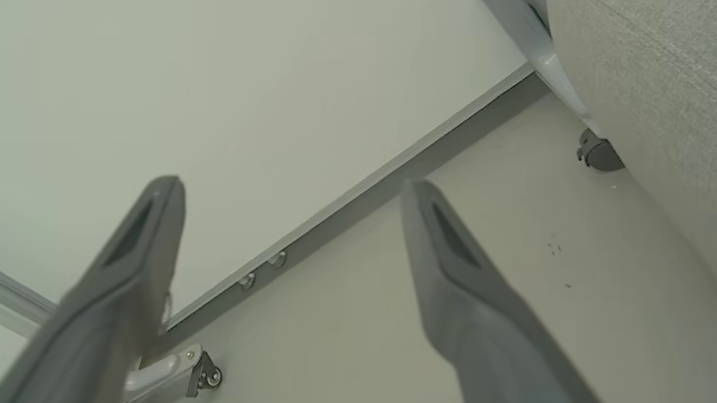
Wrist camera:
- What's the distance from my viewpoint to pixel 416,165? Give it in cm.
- Roughly 96.0 centimeters.
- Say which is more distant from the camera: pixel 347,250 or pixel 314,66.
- Pixel 347,250.
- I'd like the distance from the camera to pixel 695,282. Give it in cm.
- Roughly 59.0 centimeters.
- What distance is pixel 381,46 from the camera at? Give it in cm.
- Roughly 77.8 centimeters.
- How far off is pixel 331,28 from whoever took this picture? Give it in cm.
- Roughly 75.1 centimeters.
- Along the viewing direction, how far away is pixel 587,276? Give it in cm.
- Roughly 66.6 centimeters.
